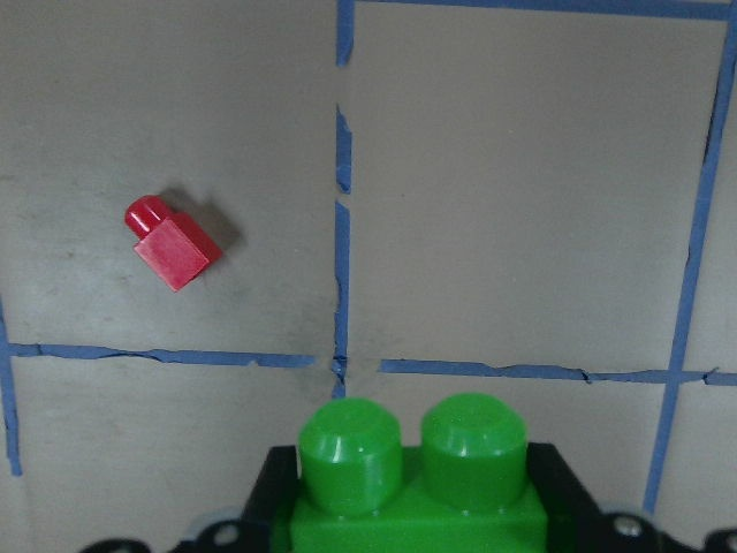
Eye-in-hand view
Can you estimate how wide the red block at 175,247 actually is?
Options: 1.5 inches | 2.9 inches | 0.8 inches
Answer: 1.5 inches
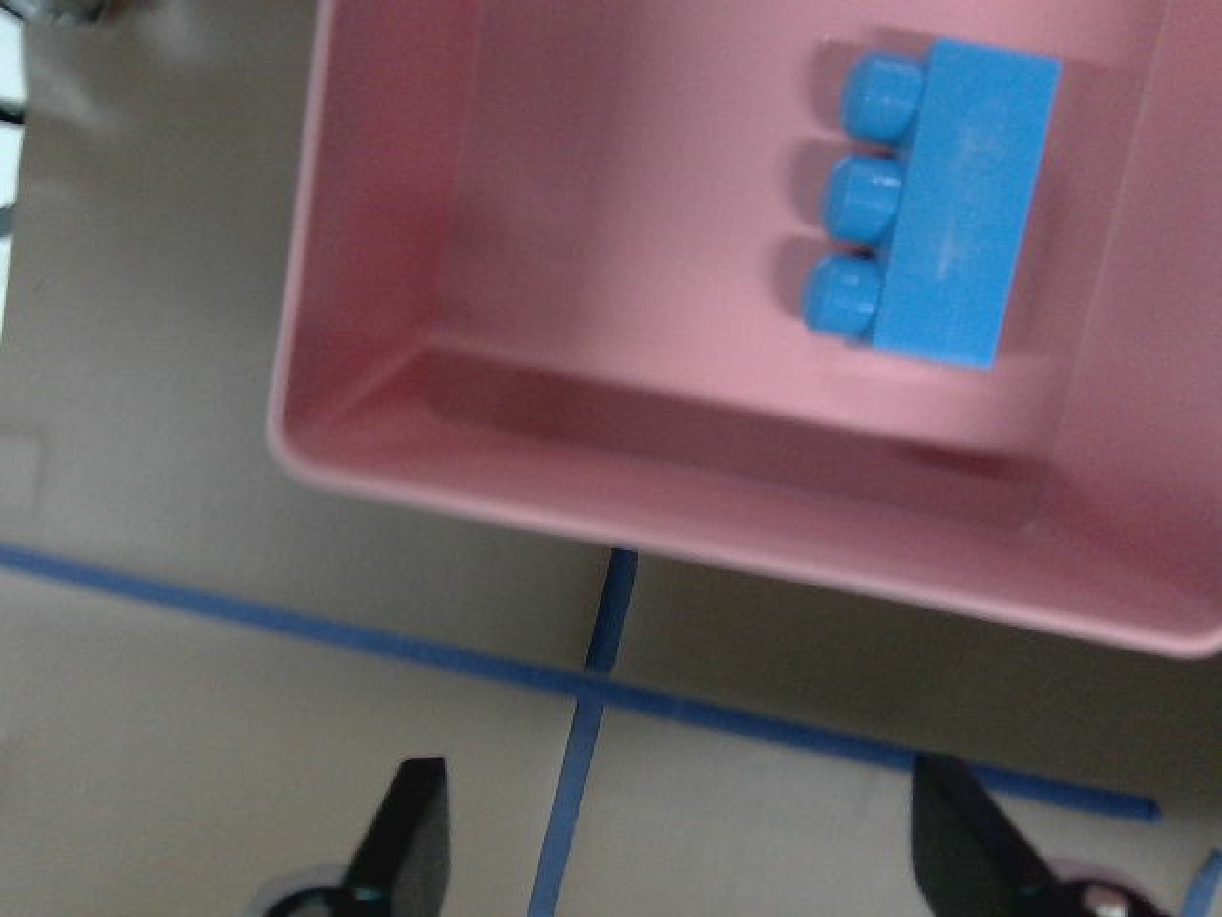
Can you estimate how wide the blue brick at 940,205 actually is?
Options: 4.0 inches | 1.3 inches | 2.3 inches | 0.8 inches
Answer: 2.3 inches
